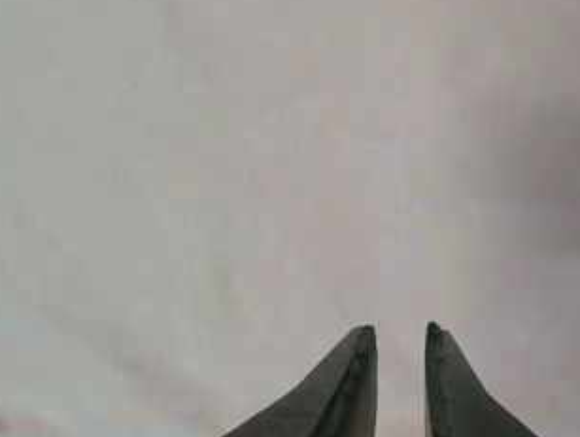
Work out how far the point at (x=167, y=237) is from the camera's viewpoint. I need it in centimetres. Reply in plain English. I'd estimate 22.1 cm.
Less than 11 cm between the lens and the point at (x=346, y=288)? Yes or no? no
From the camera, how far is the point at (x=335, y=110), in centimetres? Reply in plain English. 19.3 cm, roughly.
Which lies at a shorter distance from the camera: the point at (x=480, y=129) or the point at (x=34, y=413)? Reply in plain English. The point at (x=480, y=129).
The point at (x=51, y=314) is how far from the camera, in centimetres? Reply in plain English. Estimated at 24.3 cm.
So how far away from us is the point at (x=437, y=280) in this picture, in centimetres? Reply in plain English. About 20.2 cm.
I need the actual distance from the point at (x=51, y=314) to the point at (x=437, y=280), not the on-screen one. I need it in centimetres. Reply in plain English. 12.1 cm
